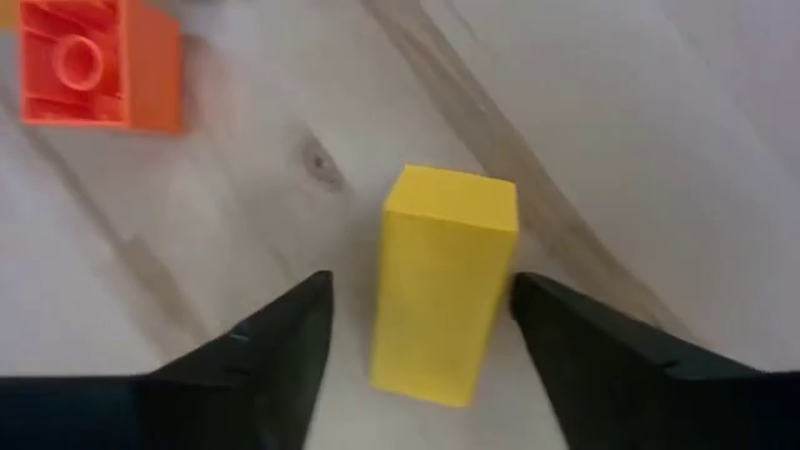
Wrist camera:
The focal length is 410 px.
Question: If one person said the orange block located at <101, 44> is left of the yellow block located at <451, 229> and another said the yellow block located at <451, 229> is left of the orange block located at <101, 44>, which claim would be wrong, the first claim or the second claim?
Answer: the second claim

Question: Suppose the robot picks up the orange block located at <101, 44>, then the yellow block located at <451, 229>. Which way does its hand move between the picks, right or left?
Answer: right

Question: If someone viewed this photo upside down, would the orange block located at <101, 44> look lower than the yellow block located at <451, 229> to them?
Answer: yes

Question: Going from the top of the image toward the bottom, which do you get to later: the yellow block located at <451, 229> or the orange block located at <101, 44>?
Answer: the yellow block

